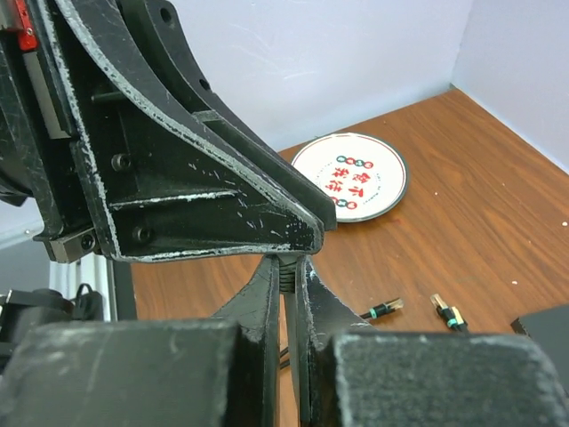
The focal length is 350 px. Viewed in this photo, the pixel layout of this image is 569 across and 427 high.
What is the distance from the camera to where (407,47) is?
2.107ft

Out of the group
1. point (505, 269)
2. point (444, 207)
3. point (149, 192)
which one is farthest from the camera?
point (444, 207)

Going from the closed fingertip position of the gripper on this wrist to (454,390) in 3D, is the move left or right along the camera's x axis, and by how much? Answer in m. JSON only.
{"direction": "right", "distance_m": 0.016}

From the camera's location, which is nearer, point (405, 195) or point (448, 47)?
point (405, 195)

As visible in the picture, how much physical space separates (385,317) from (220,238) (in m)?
0.375

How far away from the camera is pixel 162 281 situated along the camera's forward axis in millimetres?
524

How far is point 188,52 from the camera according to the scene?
0.500ft

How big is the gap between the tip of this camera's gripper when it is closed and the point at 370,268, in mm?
372

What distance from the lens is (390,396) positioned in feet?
0.099

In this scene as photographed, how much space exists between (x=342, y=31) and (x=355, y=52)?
0.050m

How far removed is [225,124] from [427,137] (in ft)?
1.910

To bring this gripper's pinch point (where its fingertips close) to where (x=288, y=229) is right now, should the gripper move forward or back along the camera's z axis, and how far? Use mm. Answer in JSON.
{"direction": "back", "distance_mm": 24}

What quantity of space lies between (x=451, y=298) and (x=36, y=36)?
485mm

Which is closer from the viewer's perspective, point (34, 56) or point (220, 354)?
point (220, 354)

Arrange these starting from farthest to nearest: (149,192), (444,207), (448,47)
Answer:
(448,47)
(444,207)
(149,192)

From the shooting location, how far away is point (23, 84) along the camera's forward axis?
111 mm

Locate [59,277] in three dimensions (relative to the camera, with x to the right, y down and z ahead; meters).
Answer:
(-0.366, 0.093, 0.544)

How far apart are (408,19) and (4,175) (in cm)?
64.4

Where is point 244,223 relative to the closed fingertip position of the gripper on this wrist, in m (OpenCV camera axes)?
(-0.016, -0.016, -0.021)

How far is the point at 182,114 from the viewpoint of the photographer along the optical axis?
0.404 ft

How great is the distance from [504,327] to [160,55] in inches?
18.71

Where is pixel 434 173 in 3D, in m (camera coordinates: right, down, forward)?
(0.241, -0.078, 0.590)

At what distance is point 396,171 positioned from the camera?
0.579 meters

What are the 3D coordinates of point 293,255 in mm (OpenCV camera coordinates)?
(1, 14, 134)

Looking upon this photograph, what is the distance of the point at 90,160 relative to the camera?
12.1 centimetres

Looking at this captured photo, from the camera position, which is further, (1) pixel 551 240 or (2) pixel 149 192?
(1) pixel 551 240

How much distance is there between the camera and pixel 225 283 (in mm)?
510
